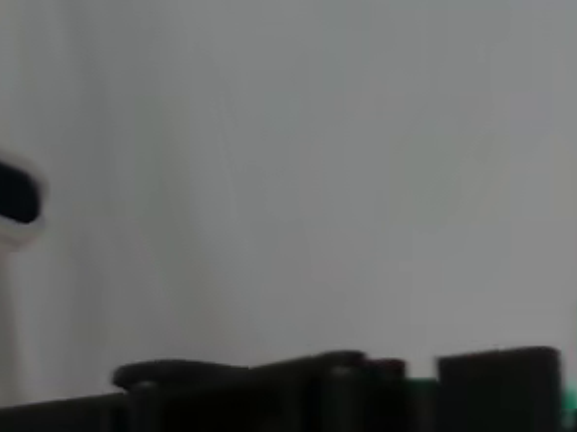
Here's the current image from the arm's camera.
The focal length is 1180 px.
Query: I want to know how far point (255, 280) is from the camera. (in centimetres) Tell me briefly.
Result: From where the picture was taken, point (255, 280) is about 92.9 centimetres away.
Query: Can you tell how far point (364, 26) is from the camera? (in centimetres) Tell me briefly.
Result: Measured from the camera, point (364, 26) is 82.1 centimetres away.
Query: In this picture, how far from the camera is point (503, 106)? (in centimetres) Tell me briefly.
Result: The z-distance from the camera to point (503, 106) is 73.2 centimetres.
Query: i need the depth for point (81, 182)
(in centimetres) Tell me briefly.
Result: From the lens, point (81, 182) is about 111.3 centimetres away.
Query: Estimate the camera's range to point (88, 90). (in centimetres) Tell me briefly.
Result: The camera sees point (88, 90) at a depth of 109.3 centimetres.
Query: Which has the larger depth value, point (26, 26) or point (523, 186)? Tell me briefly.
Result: For point (26, 26) versus point (523, 186), the deeper object is point (26, 26).
